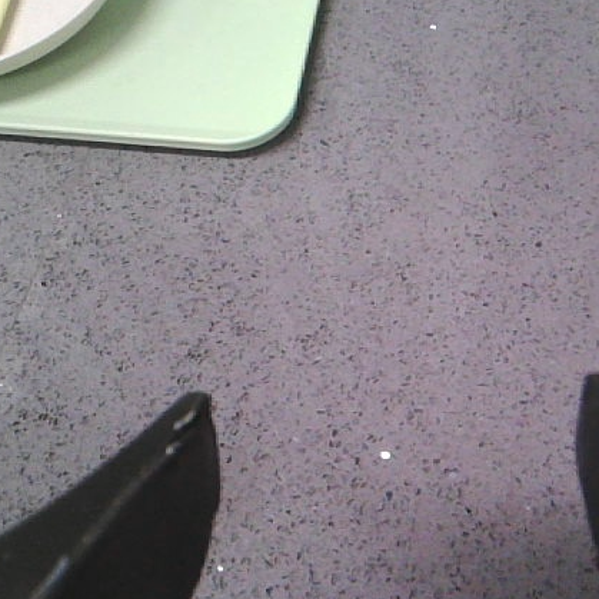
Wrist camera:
Q: Can you tell me the distance from the gripper's fingers to the green tray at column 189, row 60 (centimetres)?
A: 34.5cm
